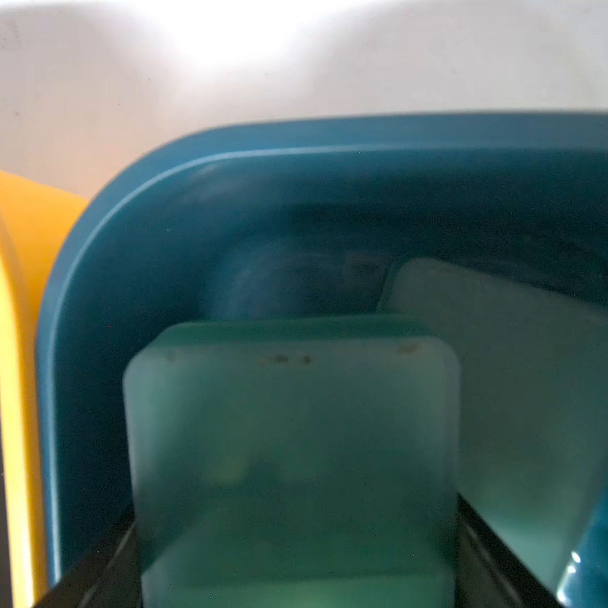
range to the dark green pencil case at 294,447 from gripper tips (cm) ... 3.7
